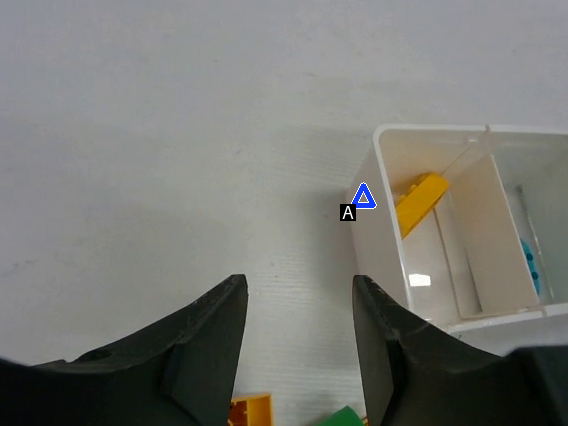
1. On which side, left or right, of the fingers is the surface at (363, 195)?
For the surface at (363, 195), it's right.
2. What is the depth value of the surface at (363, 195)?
It's roughly 29.6 centimetres from the lens.
